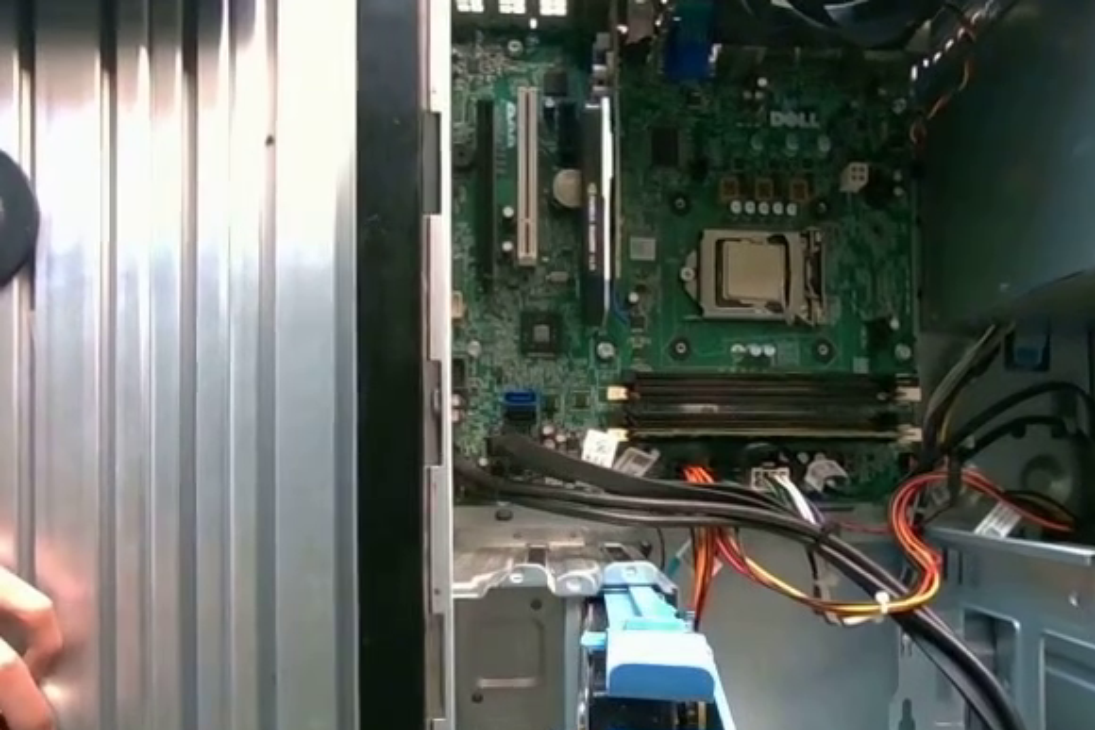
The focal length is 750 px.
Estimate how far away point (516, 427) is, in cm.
37.3
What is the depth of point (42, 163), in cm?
37.8
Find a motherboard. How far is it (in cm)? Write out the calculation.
Pixel: (686, 249)
Opposite edges: (667, 460), (692, 78)
Size in the image = sqrt((692 - 667)^2 + (460 - 78)^2) = 383 px
Physical size ≈ 19.9 cm
Distance from the camera = focal length * physical size / size in the image = 750 * 19.9 / 383 = 39.0 cm
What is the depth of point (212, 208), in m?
0.385
